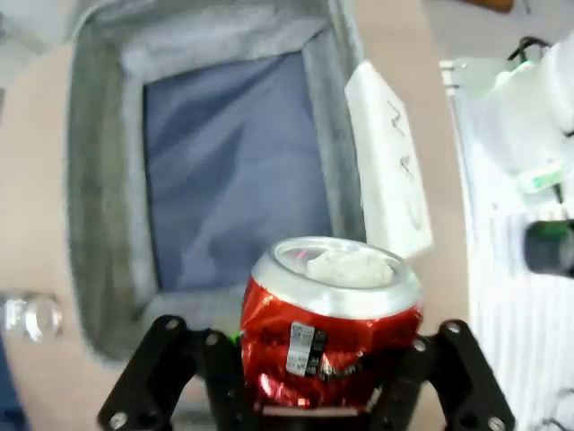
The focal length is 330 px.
Tell me how much more distant pixel (536, 295) is than the red can at pixel (333, 338). A rough figure will do. Use a full sentence.
Answer:
Relative to the camera, pixel (536, 295) is deeper than the red can at pixel (333, 338) by 31 cm.
Depth check: which is nearer the camera, pixel (111, 163) or pixel (371, 162)? Use a full sentence.
Answer:
Comparing how far pixel (111, 163) and pixel (371, 162) are from the camera, the nearer is pixel (371, 162).
From the camera's point of view, is pixel (325, 123) more than 14 cm away? True or false?
Answer:
True.
Tell me if pixel (433, 250) is farther away than pixel (249, 383). True or false?
Answer:
True.
Checking: how far is pixel (169, 282) from my camera right now? A rough figure will do. Tell me briefly.
Answer:
Along the camera's viewing axis, pixel (169, 282) is 28 cm out.
Any idea how far the red can at pixel (333, 338) is from pixel (433, 250)? A rough figure will do. Use a full sentence.
Answer:
The Euclidean distance from the red can at pixel (333, 338) to pixel (433, 250) measures 23 cm.
